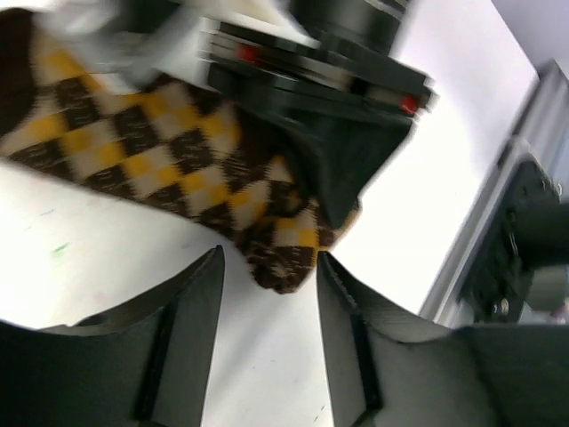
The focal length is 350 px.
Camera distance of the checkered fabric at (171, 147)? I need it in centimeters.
19.9
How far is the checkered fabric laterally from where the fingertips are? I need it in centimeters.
left: 5.9
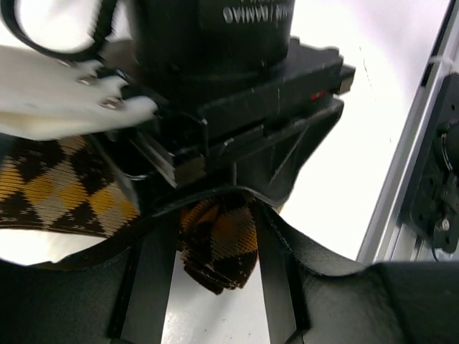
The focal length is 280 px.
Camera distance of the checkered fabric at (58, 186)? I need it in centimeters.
14.8
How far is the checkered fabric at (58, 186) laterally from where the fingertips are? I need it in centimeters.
left: 8.5
